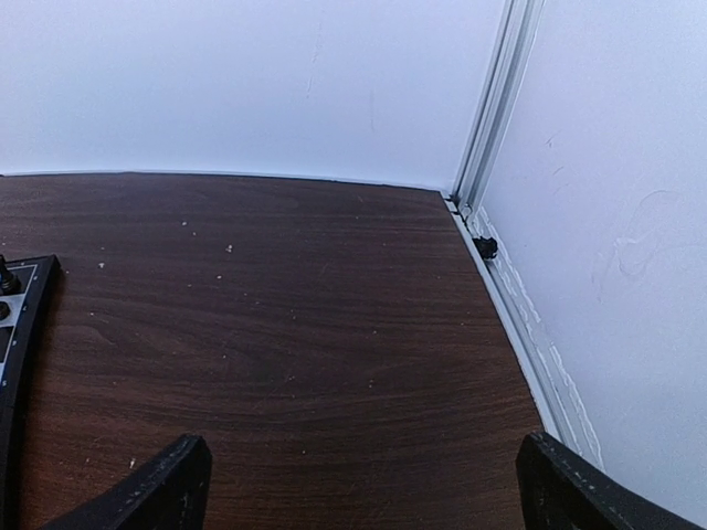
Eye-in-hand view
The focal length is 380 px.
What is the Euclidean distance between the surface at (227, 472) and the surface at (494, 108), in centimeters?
42.4
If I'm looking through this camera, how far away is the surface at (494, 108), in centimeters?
38.6
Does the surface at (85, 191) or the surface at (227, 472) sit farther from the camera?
surface at (85, 191)
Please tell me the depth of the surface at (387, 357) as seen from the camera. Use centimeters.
24.3
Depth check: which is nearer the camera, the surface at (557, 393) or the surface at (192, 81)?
surface at (557, 393)
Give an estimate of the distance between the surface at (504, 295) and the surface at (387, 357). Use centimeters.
17.3
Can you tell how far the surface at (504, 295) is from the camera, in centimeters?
35.6
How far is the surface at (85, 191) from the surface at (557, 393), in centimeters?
50.2
